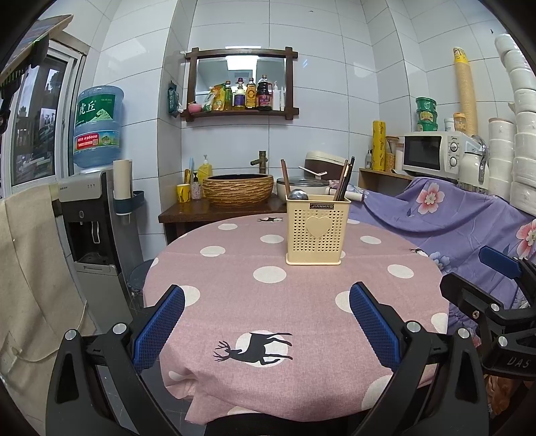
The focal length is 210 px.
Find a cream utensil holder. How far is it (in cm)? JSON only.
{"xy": [317, 220], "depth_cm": 43.9}
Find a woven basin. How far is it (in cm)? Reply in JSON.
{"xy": [229, 189], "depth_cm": 94.8}
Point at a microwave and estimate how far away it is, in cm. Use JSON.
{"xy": [432, 153], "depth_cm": 79.2}
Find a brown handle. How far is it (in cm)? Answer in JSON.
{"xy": [283, 165], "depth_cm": 48.0}
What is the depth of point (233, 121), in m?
1.236
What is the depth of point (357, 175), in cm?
145.1
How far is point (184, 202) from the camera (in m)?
1.175
